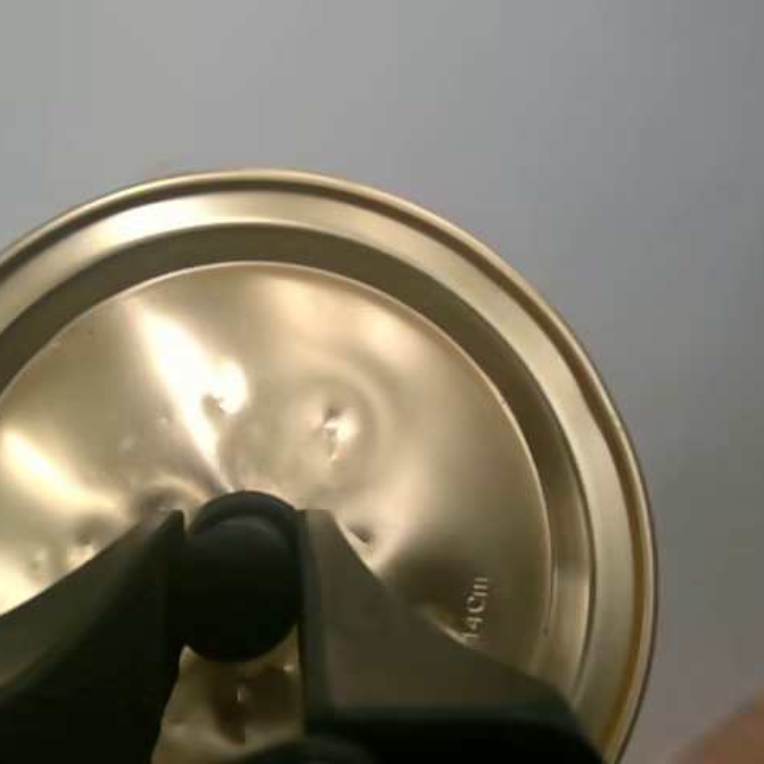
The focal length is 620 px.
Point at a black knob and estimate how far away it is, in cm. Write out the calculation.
Pixel: (237, 597)
Opposite edges: (236, 492), (236, 661)
Span in the image = 661 - 492 = 169 px
Real span ~ 3.2 cm
Distance from the camera = focal length * real span / span in the image = 620 * 3.2 / 169 = 11.7 cm
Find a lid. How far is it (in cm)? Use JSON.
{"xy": [265, 365], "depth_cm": 14.0}
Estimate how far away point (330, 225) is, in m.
0.136
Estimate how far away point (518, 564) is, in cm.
13.7
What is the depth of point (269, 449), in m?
0.137
